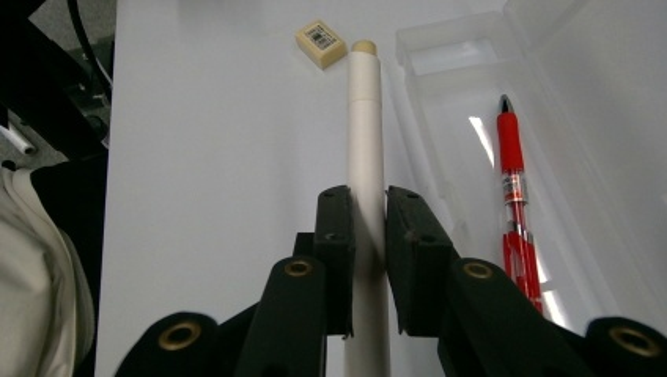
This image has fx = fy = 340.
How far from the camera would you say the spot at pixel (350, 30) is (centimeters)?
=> 25.9
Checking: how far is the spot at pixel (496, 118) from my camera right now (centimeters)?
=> 21.2
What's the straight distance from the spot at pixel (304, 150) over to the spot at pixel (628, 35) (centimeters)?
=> 23.0
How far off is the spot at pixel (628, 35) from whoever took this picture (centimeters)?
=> 22.8
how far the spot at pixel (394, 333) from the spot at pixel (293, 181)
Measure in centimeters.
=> 10.2
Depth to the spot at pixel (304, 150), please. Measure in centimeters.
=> 21.9
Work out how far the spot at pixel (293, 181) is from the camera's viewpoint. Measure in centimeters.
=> 21.0
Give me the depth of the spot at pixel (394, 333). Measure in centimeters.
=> 16.8
